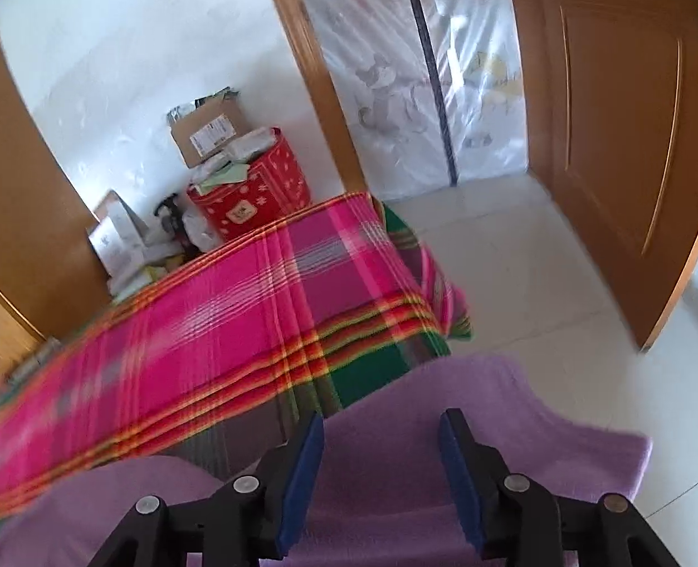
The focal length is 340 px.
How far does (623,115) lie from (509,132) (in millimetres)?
767

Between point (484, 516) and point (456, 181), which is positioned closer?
point (484, 516)

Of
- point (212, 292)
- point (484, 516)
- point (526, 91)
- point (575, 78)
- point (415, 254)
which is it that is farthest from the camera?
point (526, 91)

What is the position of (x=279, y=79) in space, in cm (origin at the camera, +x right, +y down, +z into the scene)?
(-22.2, -62.5, 89.7)

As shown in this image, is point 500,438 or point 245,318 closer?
point 500,438

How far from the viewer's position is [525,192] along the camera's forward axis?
131.5cm

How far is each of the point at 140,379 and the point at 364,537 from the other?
17.9cm

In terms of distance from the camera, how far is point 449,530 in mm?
85

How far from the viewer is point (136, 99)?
84.6 cm

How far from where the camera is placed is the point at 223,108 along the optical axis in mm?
834

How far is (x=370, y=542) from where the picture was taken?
8.9cm

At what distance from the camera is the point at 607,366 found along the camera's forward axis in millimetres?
713

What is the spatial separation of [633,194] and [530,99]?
0.745 m

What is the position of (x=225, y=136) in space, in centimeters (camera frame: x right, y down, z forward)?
(-35.2, -42.3, 86.7)

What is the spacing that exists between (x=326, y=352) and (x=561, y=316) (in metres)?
0.956

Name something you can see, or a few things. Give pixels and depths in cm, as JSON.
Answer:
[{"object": "purple cloth", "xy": [414, 523], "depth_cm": 9.1}, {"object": "wooden door", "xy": [637, 133], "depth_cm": 54.8}, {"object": "tiled floor", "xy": [553, 272], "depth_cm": 98.9}, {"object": "plaid bed", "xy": [219, 328], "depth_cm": 19.8}, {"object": "red box", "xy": [252, 189], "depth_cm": 85.4}]

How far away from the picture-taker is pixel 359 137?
129.1cm

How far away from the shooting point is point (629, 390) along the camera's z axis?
64.0 centimetres
